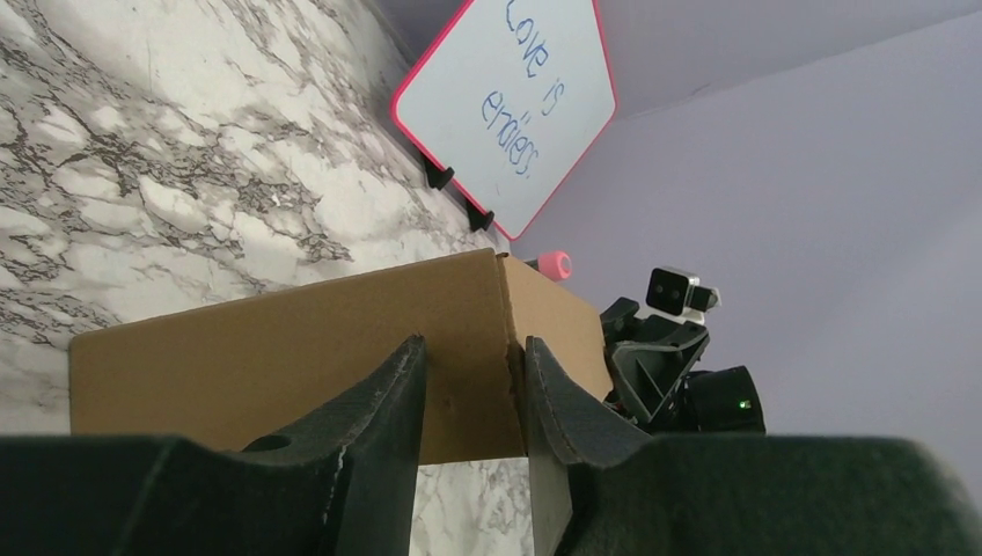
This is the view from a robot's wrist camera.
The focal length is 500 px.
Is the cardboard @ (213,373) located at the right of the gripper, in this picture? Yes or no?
No.
